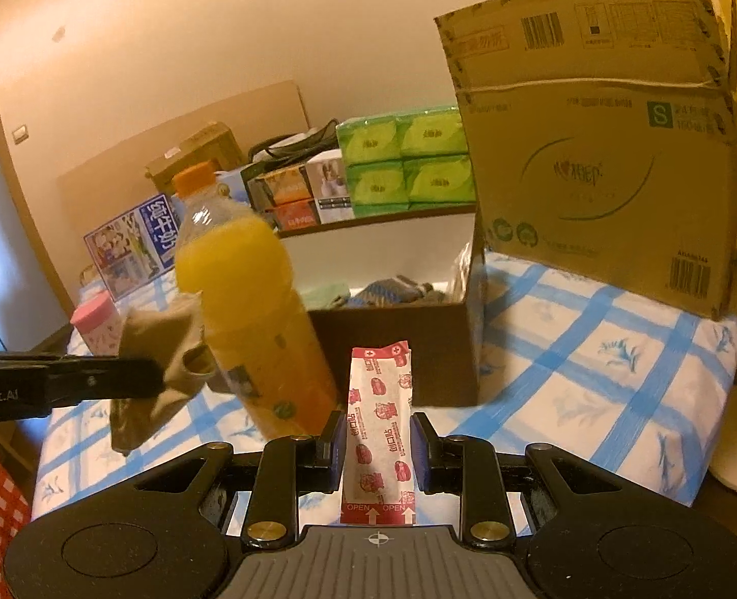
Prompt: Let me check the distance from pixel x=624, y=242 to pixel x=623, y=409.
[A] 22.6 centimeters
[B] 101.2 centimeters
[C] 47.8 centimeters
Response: [A] 22.6 centimeters

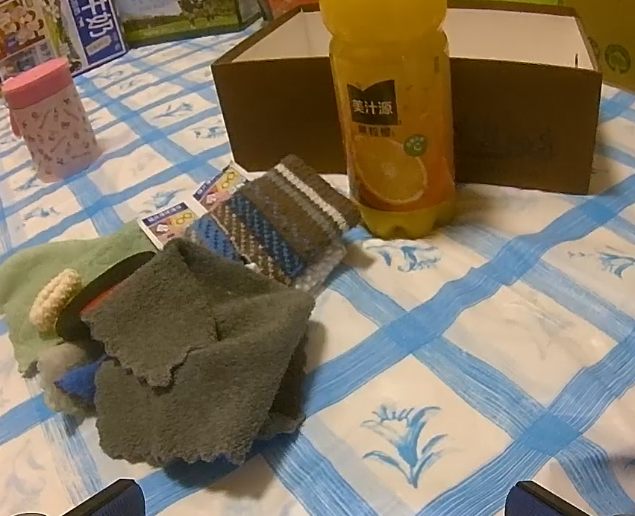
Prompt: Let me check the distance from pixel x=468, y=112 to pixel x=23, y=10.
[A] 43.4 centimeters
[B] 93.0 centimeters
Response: [B] 93.0 centimeters

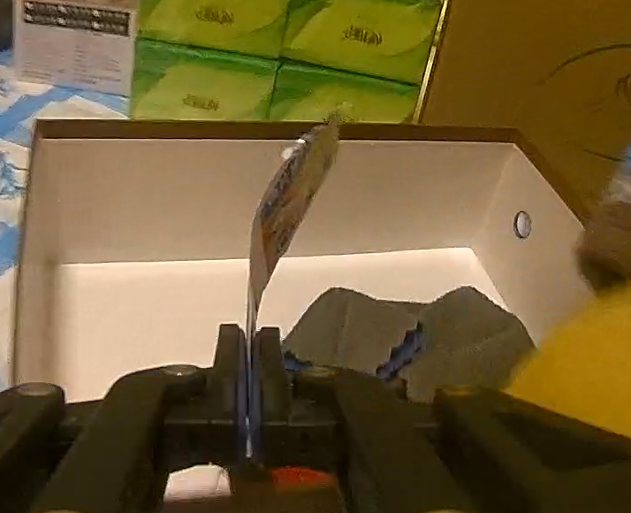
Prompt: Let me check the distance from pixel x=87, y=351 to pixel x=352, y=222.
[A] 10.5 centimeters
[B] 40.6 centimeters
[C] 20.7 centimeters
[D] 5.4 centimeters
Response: [C] 20.7 centimeters

